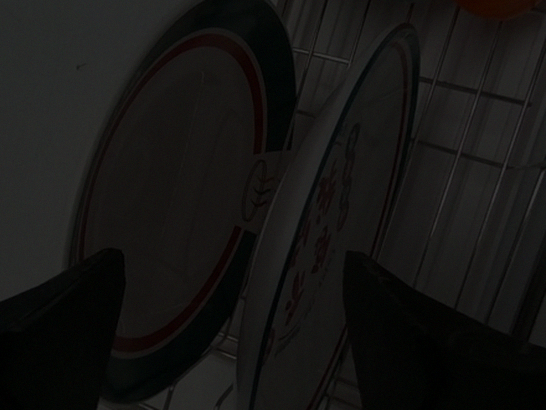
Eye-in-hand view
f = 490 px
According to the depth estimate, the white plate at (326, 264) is 26 cm from the camera.
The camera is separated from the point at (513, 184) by 32 cm.
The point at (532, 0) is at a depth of 26 cm.
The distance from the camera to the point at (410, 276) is 33 cm.
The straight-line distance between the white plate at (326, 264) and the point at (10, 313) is 19 cm.
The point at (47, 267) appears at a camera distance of 41 cm.
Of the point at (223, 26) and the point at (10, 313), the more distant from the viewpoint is the point at (223, 26).
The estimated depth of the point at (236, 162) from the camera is 27 cm.
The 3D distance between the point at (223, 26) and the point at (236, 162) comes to 8 cm.
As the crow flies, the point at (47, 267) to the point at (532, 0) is 40 cm.
